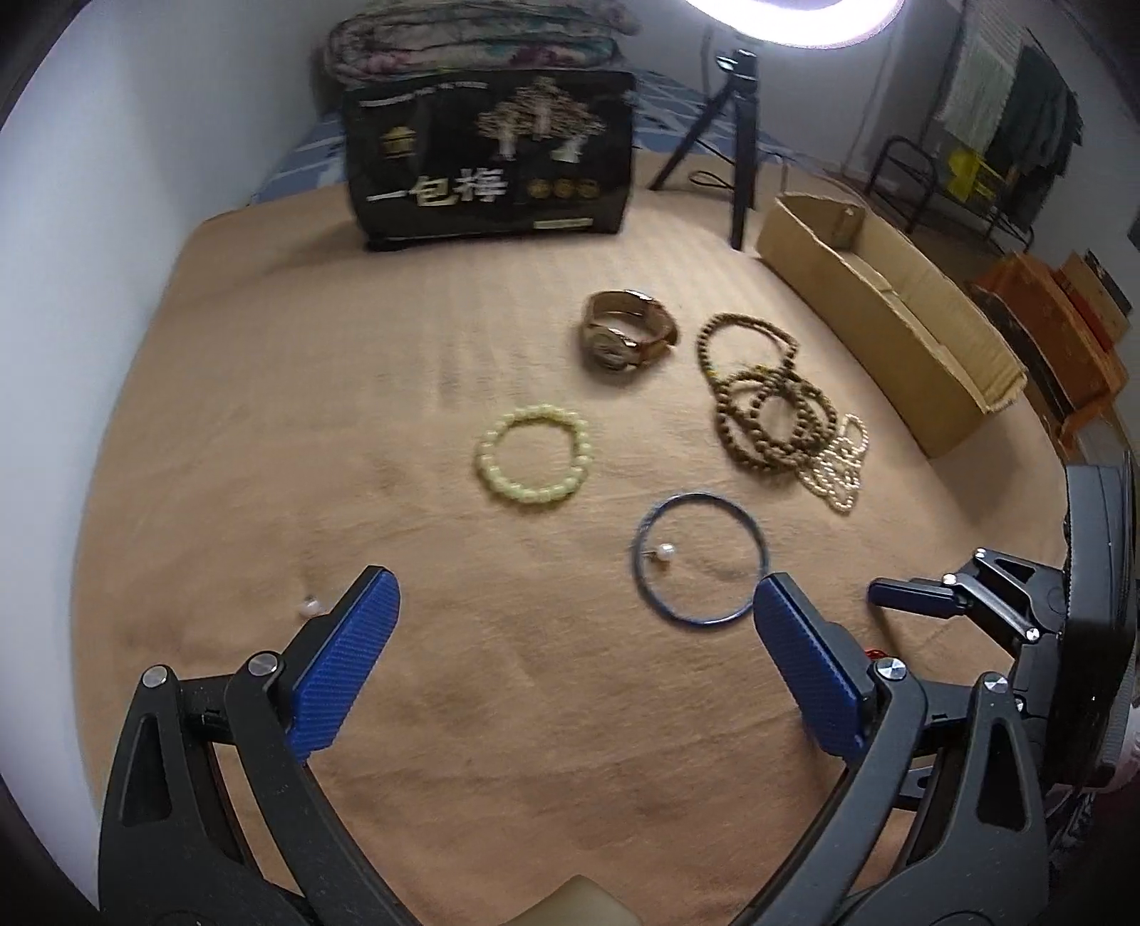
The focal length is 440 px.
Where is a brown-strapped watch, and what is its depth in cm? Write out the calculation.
Position in the image: (611, 348)
Edge pixels: (580, 332), (677, 328)
Size in pixels = √((677 - 580)² + (332 - 328)²) = 97 px
Physical size ≈ 6.2 cm
Depth = focal length · physical size / size in pixels = 440 · 6.2 / 97 = 28.1 cm
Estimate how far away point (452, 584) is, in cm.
19.3
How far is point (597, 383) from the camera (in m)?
0.261
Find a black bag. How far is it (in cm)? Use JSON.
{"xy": [461, 152], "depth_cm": 28.2}
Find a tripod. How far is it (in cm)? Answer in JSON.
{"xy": [746, 101], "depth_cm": 28.8}
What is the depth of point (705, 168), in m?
0.475
